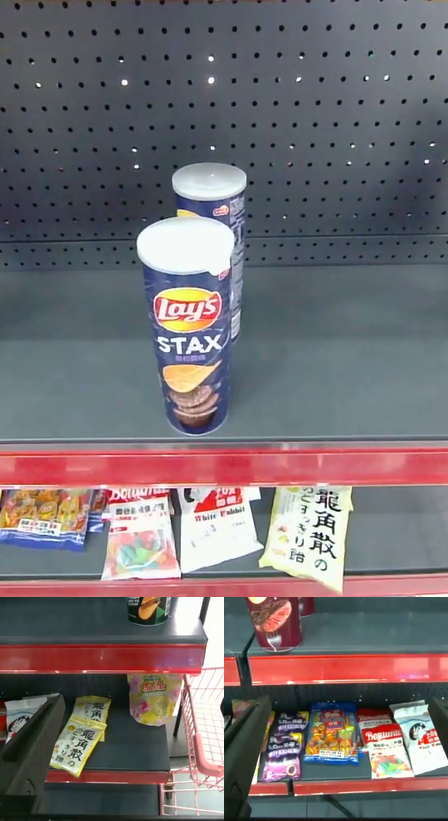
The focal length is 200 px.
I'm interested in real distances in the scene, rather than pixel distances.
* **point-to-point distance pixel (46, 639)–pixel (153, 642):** 142 mm
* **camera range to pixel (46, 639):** 281 mm
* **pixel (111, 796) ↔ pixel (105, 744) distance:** 394 mm
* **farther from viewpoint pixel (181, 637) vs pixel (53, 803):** pixel (53, 803)
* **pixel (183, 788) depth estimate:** 963 mm
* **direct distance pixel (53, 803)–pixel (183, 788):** 606 mm
